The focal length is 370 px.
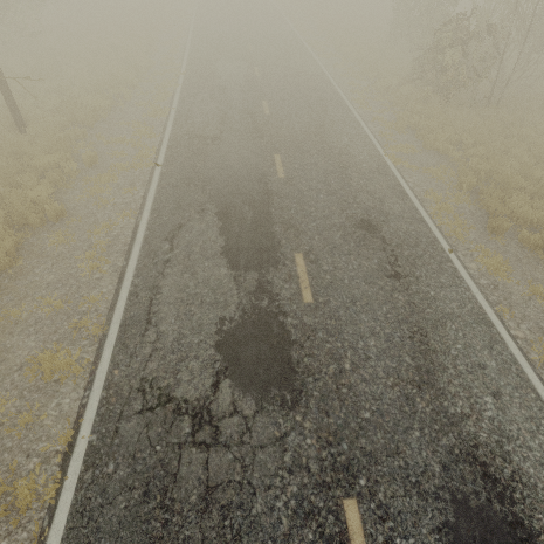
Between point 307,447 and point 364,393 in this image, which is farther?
point 364,393

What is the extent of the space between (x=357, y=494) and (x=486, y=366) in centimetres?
330

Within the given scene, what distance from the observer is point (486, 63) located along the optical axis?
1505 cm

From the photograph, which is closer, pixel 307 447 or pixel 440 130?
pixel 307 447

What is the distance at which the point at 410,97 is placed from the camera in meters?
16.3

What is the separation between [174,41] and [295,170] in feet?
60.1

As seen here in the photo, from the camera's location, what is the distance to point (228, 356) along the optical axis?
20.8 feet

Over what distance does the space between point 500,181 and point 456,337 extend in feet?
21.1

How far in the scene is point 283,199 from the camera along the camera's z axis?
1008 centimetres

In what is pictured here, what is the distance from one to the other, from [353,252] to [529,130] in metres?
10.8

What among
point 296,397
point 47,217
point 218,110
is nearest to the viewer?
point 296,397

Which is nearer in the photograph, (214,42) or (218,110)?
(218,110)

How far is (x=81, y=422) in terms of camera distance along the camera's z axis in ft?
18.2

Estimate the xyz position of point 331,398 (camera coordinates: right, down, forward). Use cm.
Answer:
(93, 198, 577)

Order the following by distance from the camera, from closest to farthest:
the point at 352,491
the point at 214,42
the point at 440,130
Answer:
the point at 352,491, the point at 440,130, the point at 214,42

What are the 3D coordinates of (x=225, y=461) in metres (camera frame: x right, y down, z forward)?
(-0.64, 2.61, 5.06)

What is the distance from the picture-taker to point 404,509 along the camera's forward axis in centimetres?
465

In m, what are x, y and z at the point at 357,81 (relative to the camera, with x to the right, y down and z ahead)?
(4.33, -9.60, 19.20)

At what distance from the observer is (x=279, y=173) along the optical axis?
1113 cm

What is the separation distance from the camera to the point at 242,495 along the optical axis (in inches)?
187

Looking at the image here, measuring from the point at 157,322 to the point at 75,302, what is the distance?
6.34ft

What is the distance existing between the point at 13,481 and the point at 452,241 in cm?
978

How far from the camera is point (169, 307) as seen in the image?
23.6 feet
